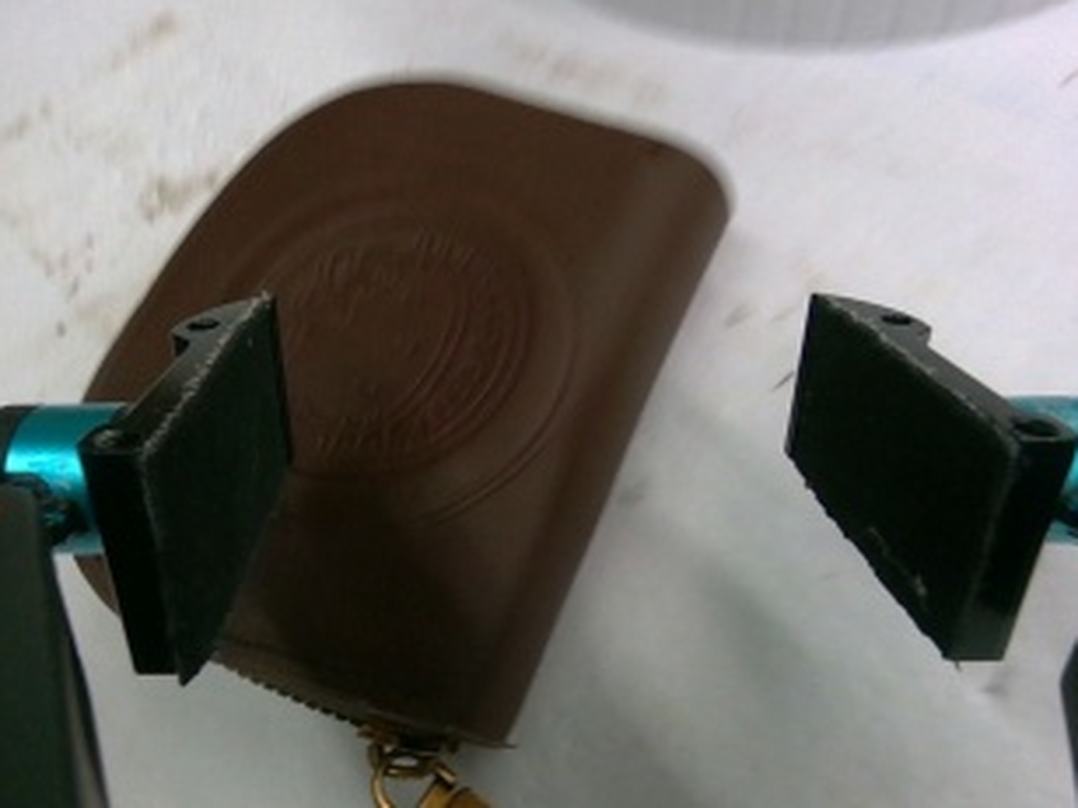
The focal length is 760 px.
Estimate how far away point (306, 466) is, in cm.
10.2
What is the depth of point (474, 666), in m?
0.096
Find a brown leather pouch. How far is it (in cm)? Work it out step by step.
Location: (470, 236)
Endpoints: (251, 675), (496, 95)
Size in pixels = sqrt((496 - 251)^2 + (675 - 95)^2) = 630 px
Actual size: about 10.4 cm
Depth = focal length * actual size / size in pixels = 760 * 10.4 / 630 = 12.5 cm
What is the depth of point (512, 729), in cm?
10.2
